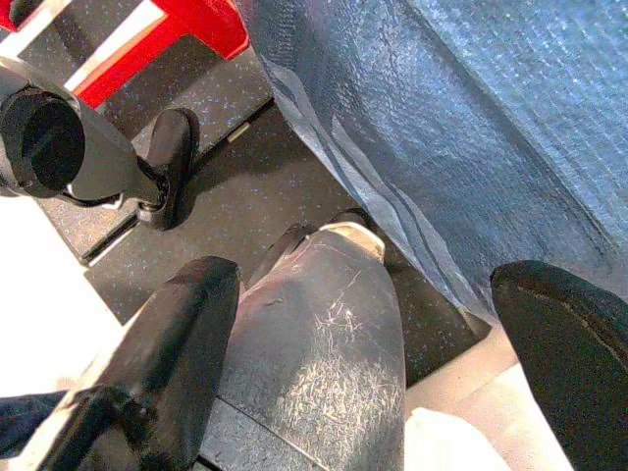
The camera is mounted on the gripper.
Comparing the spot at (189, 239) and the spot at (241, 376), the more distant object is the spot at (189, 239).
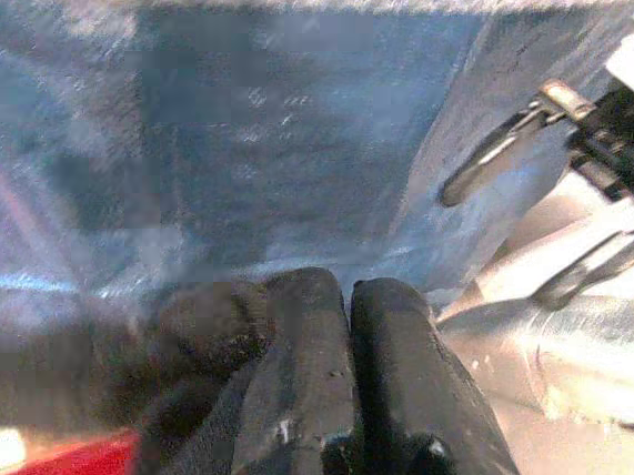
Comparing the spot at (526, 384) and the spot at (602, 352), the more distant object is the spot at (526, 384).
